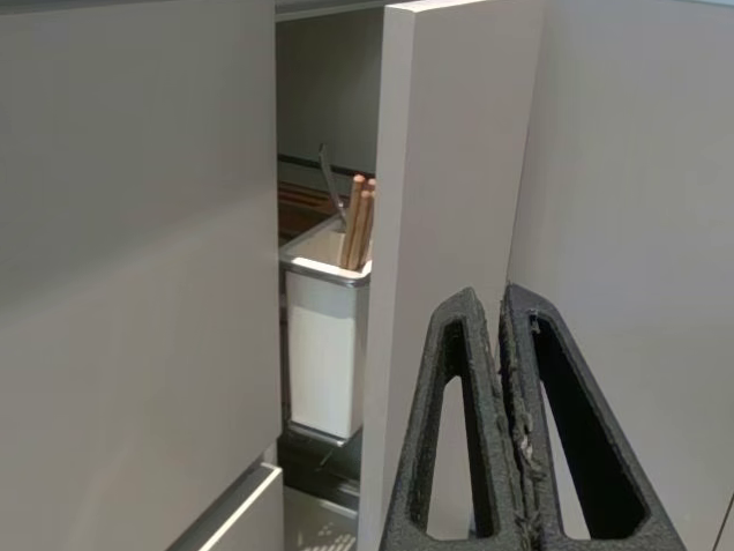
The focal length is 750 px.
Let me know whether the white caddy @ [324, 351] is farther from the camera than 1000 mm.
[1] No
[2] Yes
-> 1
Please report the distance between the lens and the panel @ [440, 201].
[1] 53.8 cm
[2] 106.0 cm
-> 1
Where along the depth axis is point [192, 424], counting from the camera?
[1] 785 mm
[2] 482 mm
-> 2
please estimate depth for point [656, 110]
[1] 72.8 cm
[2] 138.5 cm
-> 1
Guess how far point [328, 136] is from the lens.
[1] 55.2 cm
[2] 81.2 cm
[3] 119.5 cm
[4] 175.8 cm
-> 2
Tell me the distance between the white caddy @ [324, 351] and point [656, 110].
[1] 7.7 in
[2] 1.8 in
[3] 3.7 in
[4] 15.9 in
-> 4
